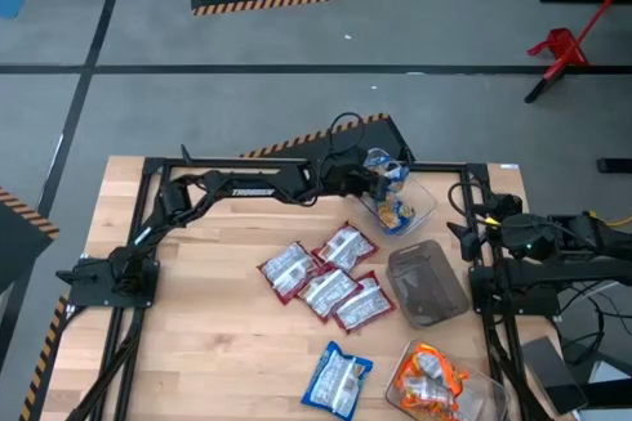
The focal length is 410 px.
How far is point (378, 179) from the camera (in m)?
0.881
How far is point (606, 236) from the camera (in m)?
0.713
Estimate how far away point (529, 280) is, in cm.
88.7
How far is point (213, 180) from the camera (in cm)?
76.7
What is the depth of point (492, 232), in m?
0.816
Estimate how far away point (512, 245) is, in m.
0.786
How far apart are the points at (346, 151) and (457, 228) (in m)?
0.283
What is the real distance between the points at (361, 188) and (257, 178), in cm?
25.5
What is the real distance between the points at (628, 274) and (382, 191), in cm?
52.5
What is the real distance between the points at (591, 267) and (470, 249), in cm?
29.7
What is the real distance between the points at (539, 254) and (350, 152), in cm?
40.6
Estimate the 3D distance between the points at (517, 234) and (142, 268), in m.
0.767
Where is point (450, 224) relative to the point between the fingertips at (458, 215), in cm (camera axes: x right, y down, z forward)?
-2.7, 2.0, -2.7
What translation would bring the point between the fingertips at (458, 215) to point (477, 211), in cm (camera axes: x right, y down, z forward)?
4.2, -0.9, -0.1
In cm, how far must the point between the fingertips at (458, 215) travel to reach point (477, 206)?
4.4
